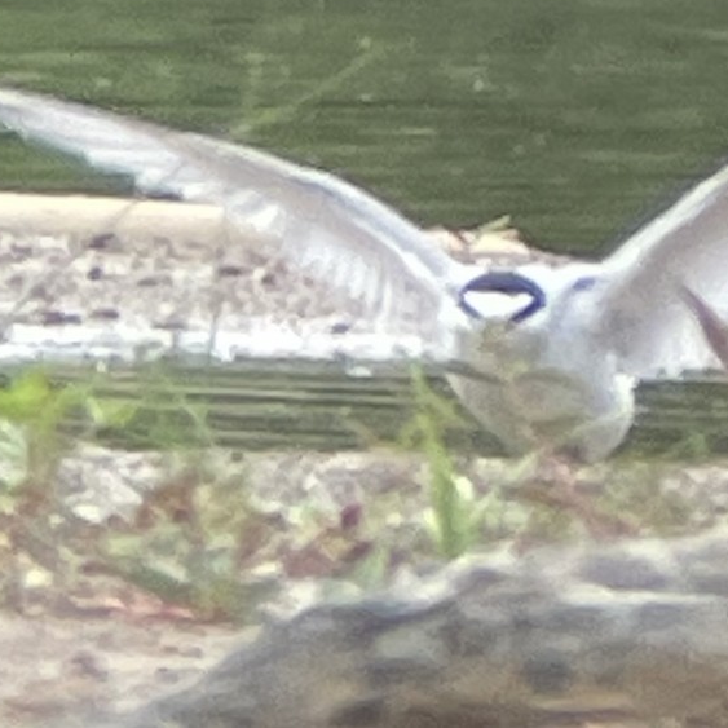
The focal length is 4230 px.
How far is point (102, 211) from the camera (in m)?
1.623
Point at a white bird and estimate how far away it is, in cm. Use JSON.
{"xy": [623, 299], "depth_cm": 155.5}
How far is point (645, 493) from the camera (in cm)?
149.1
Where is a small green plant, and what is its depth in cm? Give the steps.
Location: (442, 475)
Edge pixels: (417, 369), (463, 555)
Size in pixels = √((463 - 417)² + (555 - 369)²) = 192 px
True size ≈ 6.7 cm
Depth = focal length · true size / size in pixels = 4230 · 6.7 / 192 = 147.6 cm
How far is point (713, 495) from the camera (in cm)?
151.9
